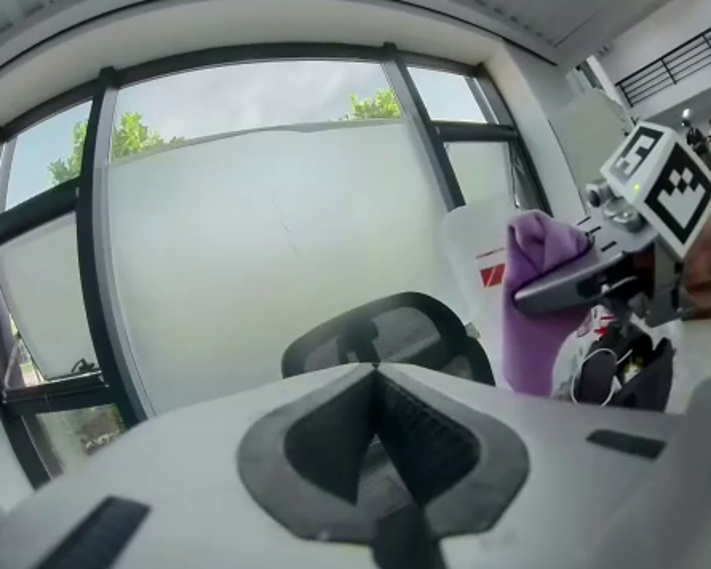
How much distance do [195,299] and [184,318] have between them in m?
0.094

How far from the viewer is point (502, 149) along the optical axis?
4.760ft

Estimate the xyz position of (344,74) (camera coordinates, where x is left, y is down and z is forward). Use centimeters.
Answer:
(8.4, -126.2, 111.4)

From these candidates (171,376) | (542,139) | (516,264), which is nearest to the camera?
(516,264)

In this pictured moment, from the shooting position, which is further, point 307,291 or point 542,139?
point 542,139

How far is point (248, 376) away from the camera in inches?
38.03

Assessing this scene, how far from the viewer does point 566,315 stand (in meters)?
0.183

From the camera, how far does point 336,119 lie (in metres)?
1.091

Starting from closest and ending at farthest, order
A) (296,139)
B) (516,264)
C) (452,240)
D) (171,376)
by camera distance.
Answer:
(516,264), (452,240), (171,376), (296,139)

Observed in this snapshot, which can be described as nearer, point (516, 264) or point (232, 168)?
point (516, 264)

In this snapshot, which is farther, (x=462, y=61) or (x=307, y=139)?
(x=462, y=61)

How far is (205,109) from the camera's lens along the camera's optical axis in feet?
2.970

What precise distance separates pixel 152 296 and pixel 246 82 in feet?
3.859

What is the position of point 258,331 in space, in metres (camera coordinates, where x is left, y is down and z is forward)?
(0.403, 0.203, 0.978)

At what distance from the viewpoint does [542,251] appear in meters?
0.172

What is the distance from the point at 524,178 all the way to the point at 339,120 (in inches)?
57.00

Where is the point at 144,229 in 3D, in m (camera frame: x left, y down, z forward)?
(0.916, -0.199, 0.836)

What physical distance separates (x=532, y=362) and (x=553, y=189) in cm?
185.5

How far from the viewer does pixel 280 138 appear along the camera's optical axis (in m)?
1.002

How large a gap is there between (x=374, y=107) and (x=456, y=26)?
91.6cm

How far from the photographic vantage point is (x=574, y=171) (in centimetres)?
115.4

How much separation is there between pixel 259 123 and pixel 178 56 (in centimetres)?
69.2

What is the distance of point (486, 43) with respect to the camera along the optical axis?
111.7 centimetres
